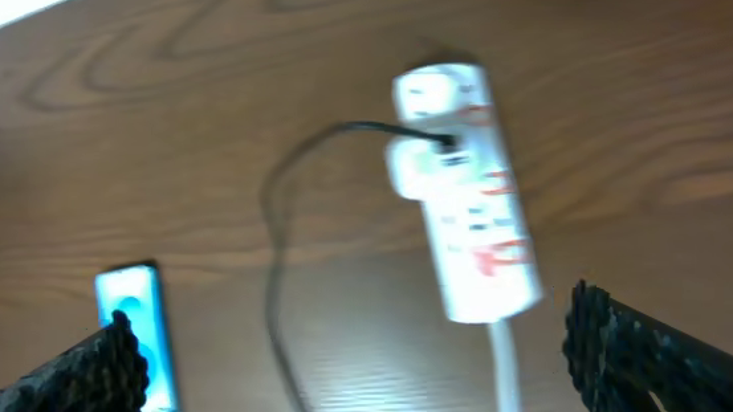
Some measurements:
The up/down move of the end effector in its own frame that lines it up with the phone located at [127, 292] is 21.4cm down.
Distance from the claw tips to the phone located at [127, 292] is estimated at 41.7cm.
